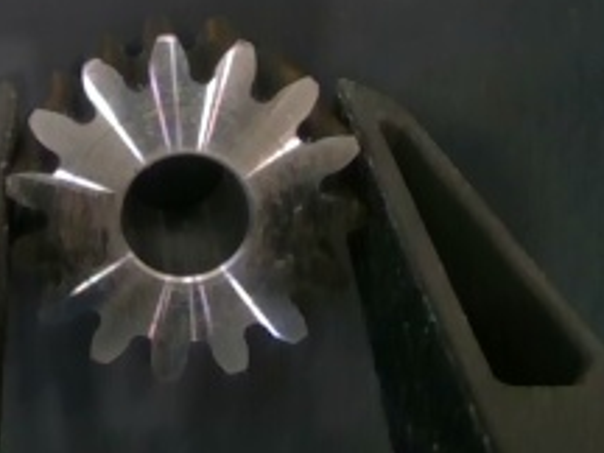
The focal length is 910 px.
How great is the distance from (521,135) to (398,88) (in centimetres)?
2.0

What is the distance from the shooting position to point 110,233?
10.8 cm

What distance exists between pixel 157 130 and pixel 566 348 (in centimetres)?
5.0

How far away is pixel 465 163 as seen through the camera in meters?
0.144

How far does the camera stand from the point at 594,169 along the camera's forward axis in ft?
0.484

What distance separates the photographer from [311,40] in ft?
0.438

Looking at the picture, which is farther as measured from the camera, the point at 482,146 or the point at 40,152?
the point at 482,146

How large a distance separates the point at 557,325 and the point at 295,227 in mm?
33

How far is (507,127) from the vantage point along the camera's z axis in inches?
5.63

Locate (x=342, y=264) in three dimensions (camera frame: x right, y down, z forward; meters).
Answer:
(0.004, 0.004, 0.115)

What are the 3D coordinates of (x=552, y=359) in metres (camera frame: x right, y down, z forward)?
(0.022, 0.012, 0.091)

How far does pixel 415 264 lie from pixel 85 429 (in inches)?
3.06

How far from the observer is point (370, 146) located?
0.108 meters

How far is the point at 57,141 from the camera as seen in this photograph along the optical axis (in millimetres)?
108

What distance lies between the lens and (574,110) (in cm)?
14.4

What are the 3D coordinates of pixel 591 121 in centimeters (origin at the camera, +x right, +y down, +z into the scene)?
(4.1, -1.6, 14.5)

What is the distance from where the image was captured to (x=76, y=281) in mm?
108

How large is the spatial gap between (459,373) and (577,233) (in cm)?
7.3
